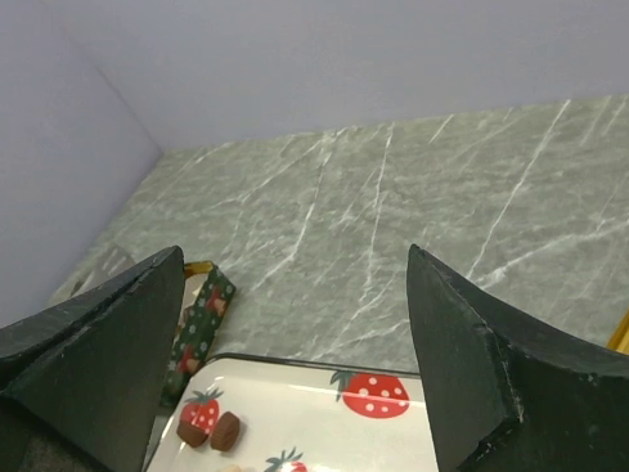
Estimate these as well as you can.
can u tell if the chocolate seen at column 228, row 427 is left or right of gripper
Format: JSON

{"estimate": "left"}

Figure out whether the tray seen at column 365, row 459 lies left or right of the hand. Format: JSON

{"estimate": "right"}

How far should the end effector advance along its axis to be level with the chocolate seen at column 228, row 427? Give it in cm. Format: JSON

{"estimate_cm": 5.9}

